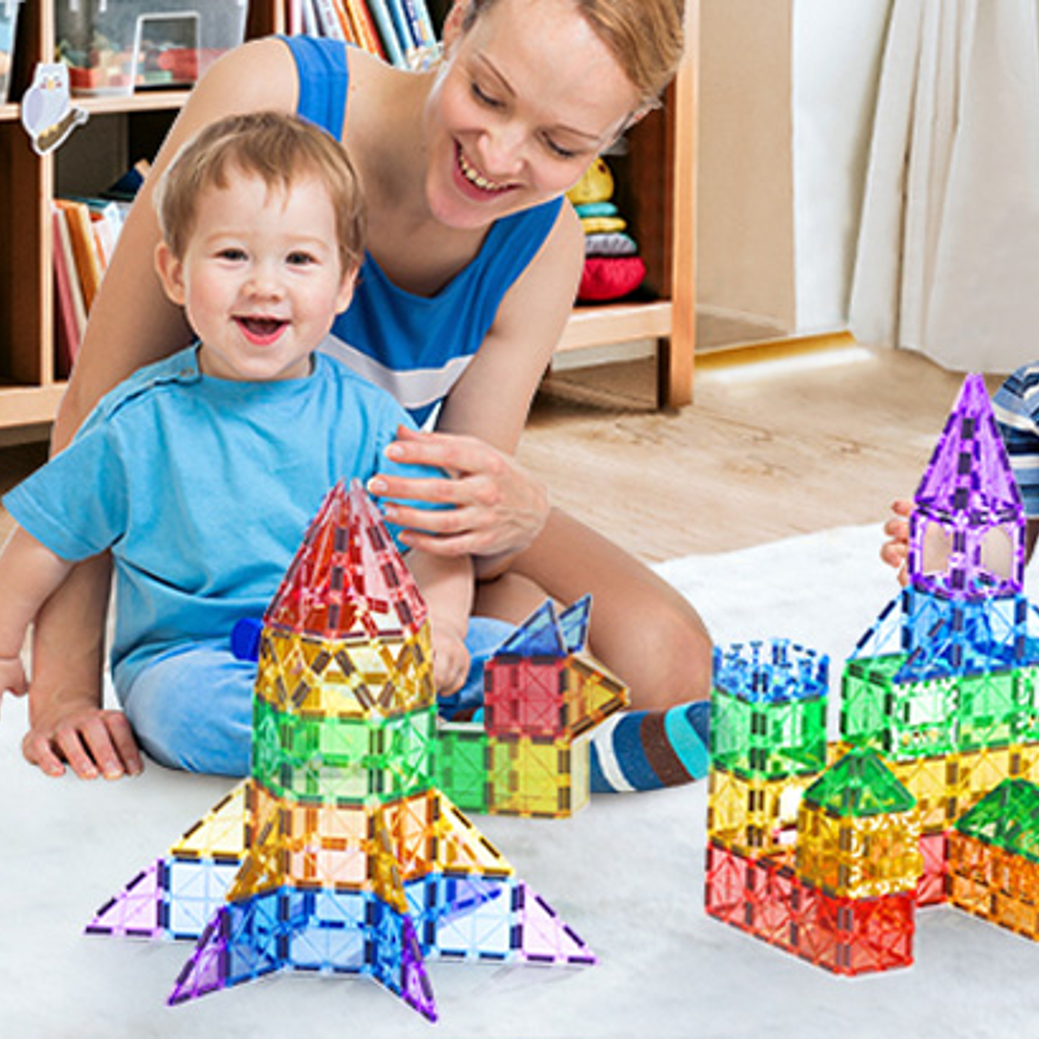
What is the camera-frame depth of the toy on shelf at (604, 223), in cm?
301.4
